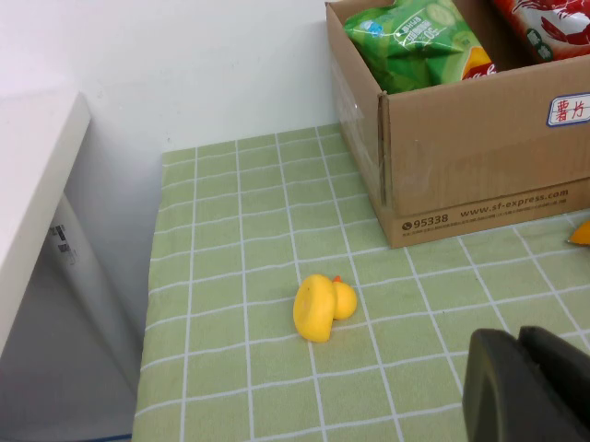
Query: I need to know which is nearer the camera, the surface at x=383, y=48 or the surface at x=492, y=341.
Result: The surface at x=492, y=341
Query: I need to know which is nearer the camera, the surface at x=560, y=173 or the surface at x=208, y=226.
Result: The surface at x=560, y=173
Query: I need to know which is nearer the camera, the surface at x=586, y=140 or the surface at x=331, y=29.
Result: The surface at x=586, y=140
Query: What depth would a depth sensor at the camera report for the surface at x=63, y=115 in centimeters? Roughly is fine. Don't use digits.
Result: Sixty-one centimetres
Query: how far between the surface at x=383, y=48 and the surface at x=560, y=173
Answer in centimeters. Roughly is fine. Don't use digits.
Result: Eighteen centimetres
